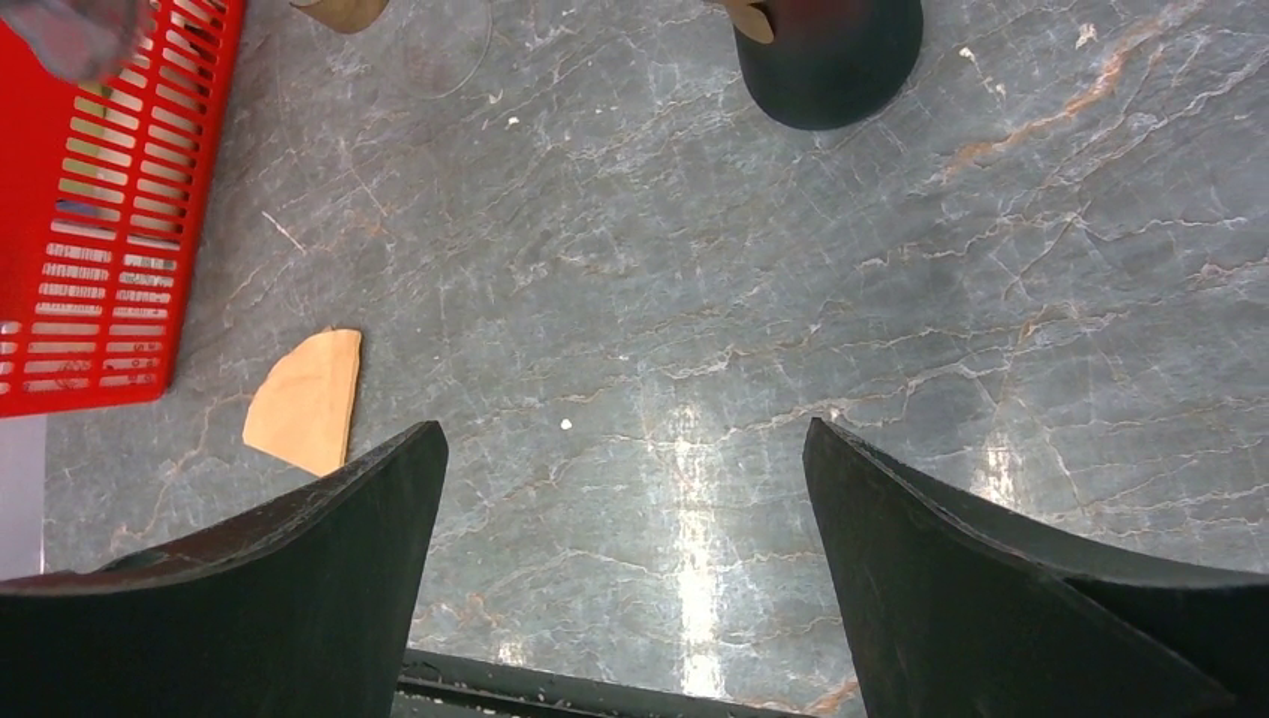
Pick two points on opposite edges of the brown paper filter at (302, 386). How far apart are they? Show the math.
True span ≈ 9.7 cm
Opposite edges: (292, 463), (309, 339)
Span in the image = √((309 − 292)² + (463 − 339)²) = 125 px
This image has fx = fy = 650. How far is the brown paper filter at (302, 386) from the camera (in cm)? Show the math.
Depth = focal length × true span ÷ span in the image = 650 × 9.7 ÷ 125 = 50.4 cm
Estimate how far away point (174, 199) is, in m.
0.54
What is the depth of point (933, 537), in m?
0.09
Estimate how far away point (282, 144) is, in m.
0.53
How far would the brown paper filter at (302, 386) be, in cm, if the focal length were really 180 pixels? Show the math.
Depth = focal length × true span ÷ span in the image = 180 × 9.7 ÷ 125 = 14.0 cm
